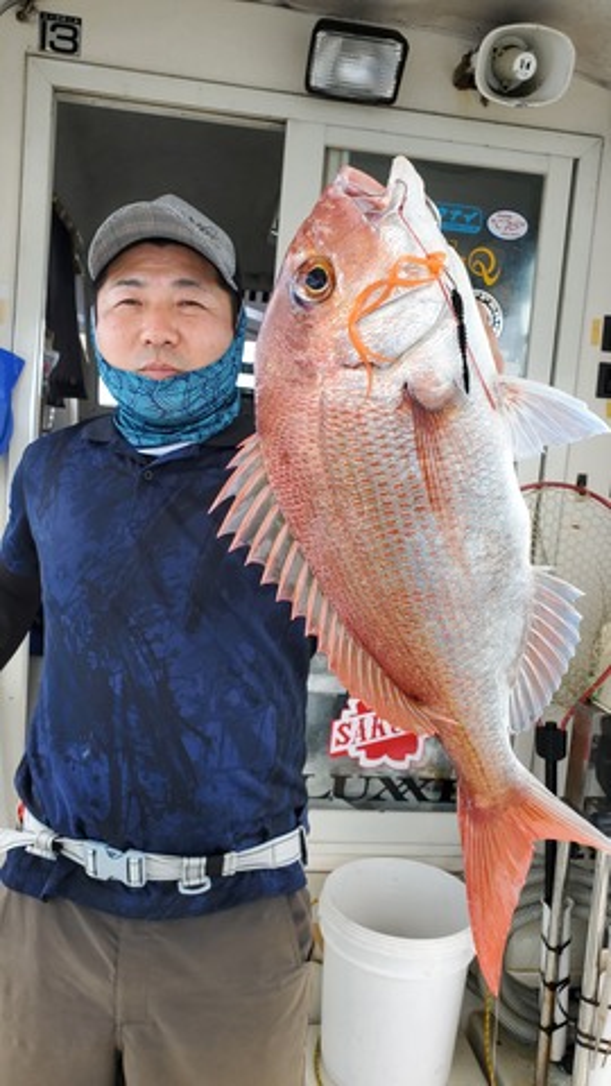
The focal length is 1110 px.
What depth would a depth sensor at the camera report for the gray baseball cap? Measure in m. Digits only. -> 1.45
